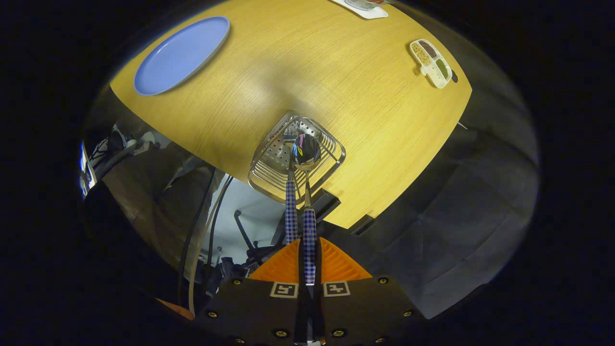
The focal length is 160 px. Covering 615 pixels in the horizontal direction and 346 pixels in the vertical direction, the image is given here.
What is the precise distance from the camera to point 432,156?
0.340 metres

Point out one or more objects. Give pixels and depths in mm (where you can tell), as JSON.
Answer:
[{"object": "table", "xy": [336, 72], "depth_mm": 196}, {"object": "blue plate", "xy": [179, 55]}, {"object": "fork", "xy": [290, 206]}, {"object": "spoon", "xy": [307, 150]}, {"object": "wire cutlery holder", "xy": [331, 144]}]

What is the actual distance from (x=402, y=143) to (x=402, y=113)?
77mm

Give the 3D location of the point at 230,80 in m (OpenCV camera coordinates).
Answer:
(-0.123, -0.173, 0.171)

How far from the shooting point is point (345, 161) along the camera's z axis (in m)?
0.297

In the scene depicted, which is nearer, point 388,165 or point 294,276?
point 294,276

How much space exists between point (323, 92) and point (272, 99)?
81 millimetres

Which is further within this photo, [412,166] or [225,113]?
[412,166]

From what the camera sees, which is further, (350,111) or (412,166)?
(412,166)

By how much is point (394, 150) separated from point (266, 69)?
1.002ft

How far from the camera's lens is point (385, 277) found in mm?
66

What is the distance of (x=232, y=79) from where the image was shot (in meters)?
0.171

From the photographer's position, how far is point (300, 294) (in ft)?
0.200

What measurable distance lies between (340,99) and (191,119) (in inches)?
10.03

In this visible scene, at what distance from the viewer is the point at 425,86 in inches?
8.66

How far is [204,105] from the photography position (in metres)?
0.183

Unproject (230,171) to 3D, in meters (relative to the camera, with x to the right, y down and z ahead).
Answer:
(-0.148, -0.016, 0.266)

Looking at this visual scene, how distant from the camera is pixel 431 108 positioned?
25.5 centimetres
